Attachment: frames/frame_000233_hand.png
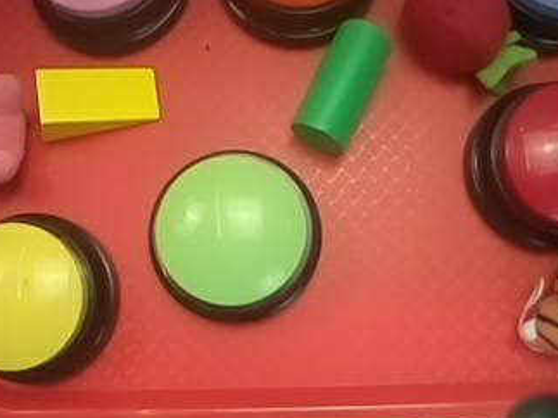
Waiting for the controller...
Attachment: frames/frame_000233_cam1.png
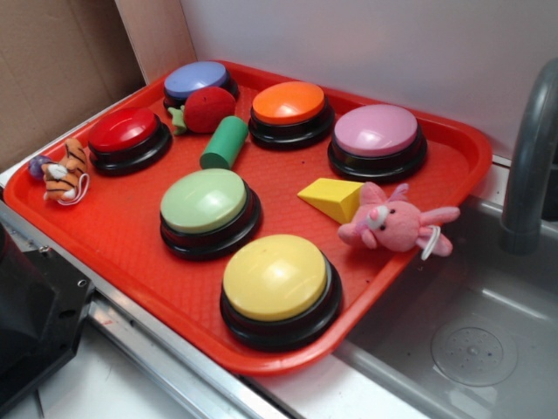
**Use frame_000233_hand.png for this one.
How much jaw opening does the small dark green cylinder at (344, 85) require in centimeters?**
2.9 centimetres.

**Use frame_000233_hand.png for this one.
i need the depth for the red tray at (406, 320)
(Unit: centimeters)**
29.7 centimetres.

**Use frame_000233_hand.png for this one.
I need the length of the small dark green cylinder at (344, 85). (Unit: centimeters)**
6.6 centimetres.

